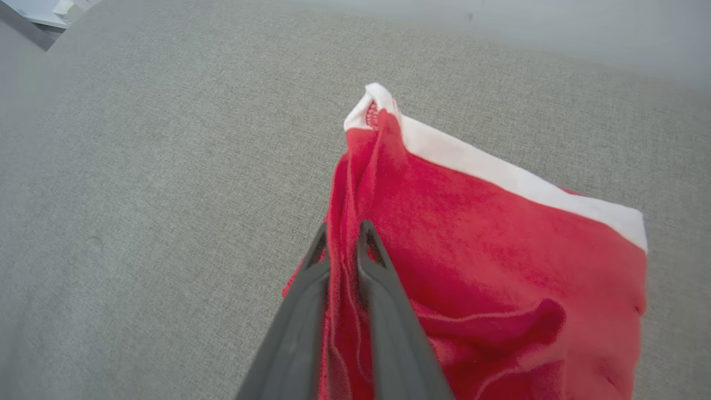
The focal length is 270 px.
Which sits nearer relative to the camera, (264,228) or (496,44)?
(264,228)

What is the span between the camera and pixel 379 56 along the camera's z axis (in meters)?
0.22

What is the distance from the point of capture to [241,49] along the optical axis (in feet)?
0.81

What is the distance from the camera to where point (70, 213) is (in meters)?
0.22

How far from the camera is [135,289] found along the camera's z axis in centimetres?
18.6

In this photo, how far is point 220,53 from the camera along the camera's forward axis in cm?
25.0

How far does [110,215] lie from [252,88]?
0.505 feet

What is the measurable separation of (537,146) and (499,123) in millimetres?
29

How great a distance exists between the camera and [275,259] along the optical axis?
0.567ft

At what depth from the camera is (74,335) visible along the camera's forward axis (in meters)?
0.19

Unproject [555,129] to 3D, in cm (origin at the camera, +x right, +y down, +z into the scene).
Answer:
(13.0, -5.9, 17.3)

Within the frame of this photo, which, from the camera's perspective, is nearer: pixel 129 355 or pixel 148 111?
pixel 129 355

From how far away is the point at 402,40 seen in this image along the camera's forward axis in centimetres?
22.5

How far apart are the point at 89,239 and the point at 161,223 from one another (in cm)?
7.1

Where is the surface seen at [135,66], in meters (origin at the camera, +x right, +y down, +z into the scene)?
(-0.224, -0.155, 0.265)

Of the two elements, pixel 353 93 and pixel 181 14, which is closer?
pixel 353 93

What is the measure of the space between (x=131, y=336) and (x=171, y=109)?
0.19 metres
